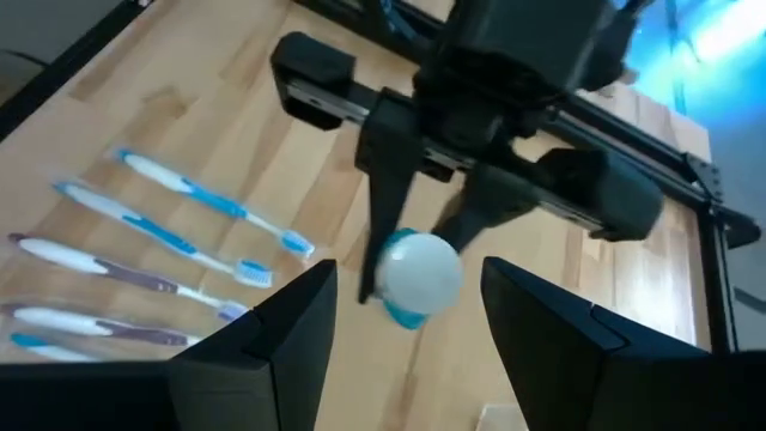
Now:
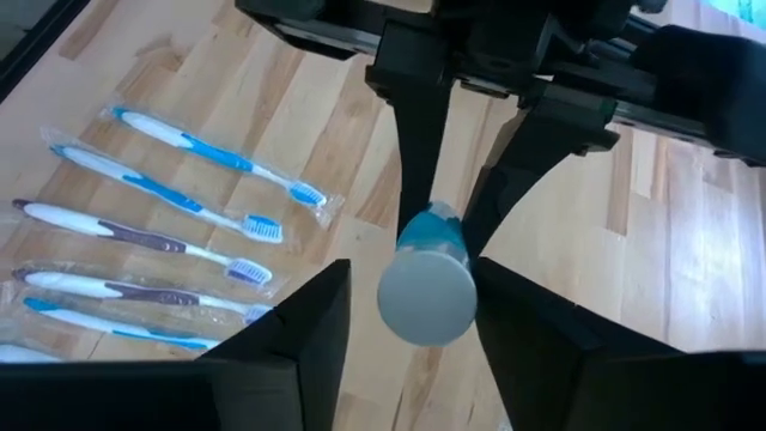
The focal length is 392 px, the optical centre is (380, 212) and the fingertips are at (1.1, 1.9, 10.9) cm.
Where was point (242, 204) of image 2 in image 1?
[234, 249]
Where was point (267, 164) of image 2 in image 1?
[260, 213]
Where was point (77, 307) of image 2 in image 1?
[64, 343]
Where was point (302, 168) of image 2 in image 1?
[292, 218]
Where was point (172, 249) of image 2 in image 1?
[165, 290]
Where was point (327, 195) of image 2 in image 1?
[314, 244]
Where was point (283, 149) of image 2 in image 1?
[275, 200]
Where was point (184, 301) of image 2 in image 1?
[173, 341]
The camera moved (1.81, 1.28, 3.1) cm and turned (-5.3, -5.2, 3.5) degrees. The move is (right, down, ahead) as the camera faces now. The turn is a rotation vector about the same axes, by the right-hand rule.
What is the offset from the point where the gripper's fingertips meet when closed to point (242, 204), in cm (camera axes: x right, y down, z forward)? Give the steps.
Match in image 1: (234, 249)
Lens distortion: small
Corrected for the turn = (234, 249) rotated by (5.3, 5.2, -3.5) degrees = (275, 220)
Shift in x = 275 - 242 = 33 px
Pixels from centre = 275 - 380 = -105 px
Depth = (focal length * move right - pixels from centre * move ahead) / shift = (392 * 1.81 - (-105) * 3.1) / 33 = (709.52 - (-325.5)) / 33 = 1035.02 / 33 = 31.4 cm
Right of the camera = (x - centre x) * depth / focal length = (242 - 380) * 31.4 / 392 = -11.1 cm
Down from the camera = (y - centre y) * depth / focal length = (204 - 212) * 31.4 / 392 = -0.6 cm
Offset = (right, down, depth) - fingertips = (-11.1, -0.6, 31.4) - (1.1, 1.9, 10.9) = (-12.2, -2.5, 20.5) cm
If I closed now, would that point be between the fingertips? no
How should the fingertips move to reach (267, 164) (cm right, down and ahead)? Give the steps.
Match in image 1: (260, 213)
Lens distortion: small
Corrected for the turn = (260, 213) rotated by (5.3, 5.2, -3.5) degrees = (297, 183)
Shift in x = 297 - 267 = 30 px
Pixels from centre = 297 - 380 = -83 px
Depth = (focal length * move right - pixels from centre * move ahead) / shift = (392 * 1.81 - (-83) * 3.1) / 30 = (709.52 - (-257.3)) / 30 = 966.82 / 30 = 32.2 cm
Right of the camera = (x - centre x) * depth / focal length = (267 - 380) * 32.2 / 392 = -9.3 cm
Down from the camera = (y - centre y) * depth / focal length = (164 - 212) * 32.2 / 392 = -3.9 cm
Offset = (right, down, depth) - fingertips = (-9.3, -3.9, 32.2) - (1.1, 1.9, 10.9) = (-10.4, -5.8, 21.3) cm
If I closed now, would that point be between the fingertips? no
